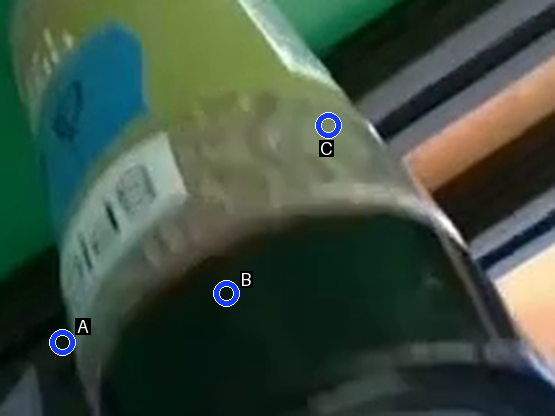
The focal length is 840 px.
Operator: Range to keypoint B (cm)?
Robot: 7.8
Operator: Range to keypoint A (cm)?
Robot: 16.1
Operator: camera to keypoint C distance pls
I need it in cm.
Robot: 9.7
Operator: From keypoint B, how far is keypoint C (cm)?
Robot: 2.8
